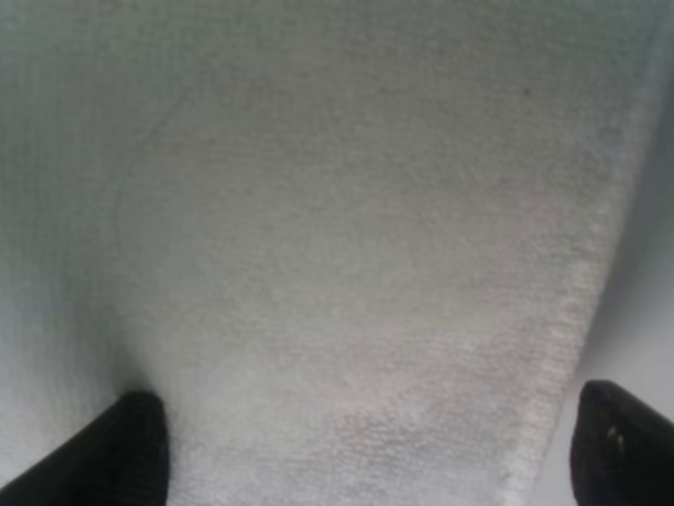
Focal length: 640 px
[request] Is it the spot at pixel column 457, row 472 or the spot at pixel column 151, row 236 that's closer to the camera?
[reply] The spot at pixel column 151, row 236.
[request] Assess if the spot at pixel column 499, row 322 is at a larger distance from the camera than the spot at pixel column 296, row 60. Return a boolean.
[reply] True
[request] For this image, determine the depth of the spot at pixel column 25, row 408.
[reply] Approx. 4.7 inches.
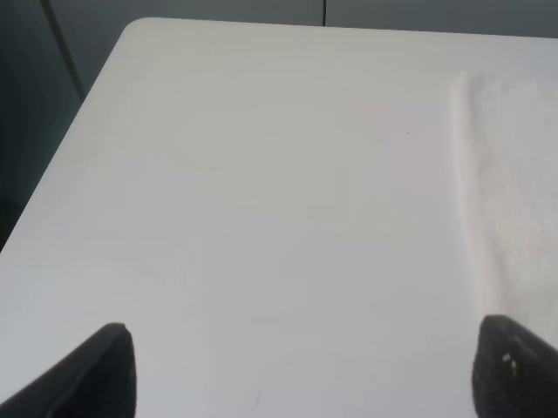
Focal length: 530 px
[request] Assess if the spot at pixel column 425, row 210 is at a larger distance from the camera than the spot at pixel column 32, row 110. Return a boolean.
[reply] False
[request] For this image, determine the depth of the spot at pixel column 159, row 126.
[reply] Approx. 21.2 inches.
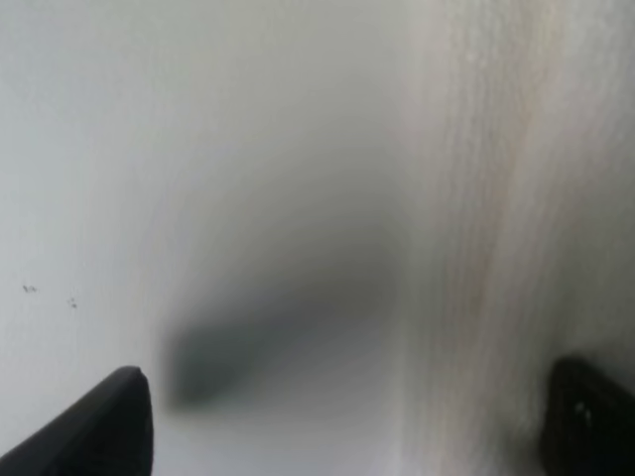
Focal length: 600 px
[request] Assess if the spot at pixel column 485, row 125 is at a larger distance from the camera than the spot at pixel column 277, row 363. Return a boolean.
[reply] False
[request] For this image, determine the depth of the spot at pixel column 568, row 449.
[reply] Approx. 4.0 inches.
